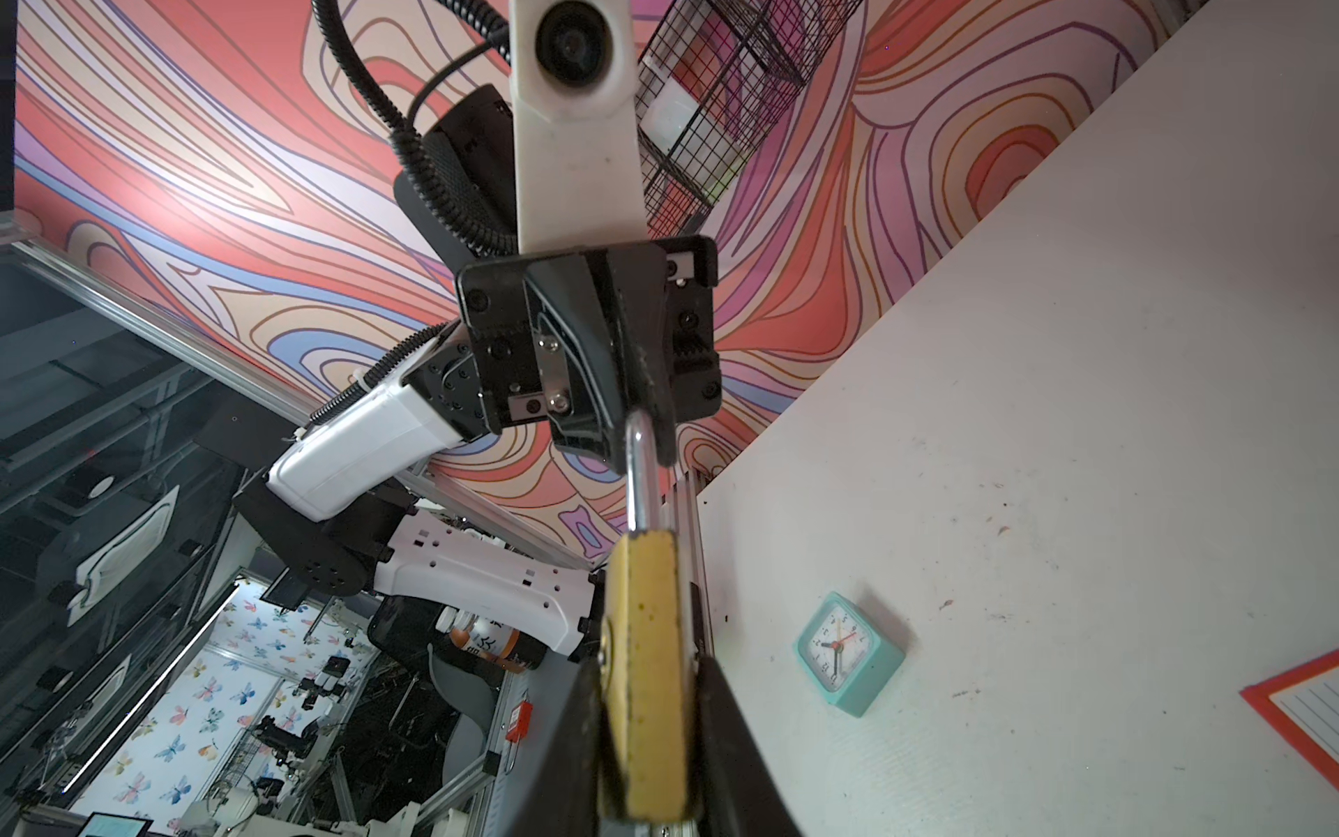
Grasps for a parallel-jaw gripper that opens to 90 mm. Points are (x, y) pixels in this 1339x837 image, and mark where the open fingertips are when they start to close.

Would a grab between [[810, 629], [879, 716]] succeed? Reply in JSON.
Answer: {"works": true}

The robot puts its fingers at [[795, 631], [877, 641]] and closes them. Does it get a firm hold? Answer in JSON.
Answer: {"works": false, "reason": "finger_hits_object"}

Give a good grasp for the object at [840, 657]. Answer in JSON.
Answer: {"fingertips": [[818, 697], [884, 611]]}

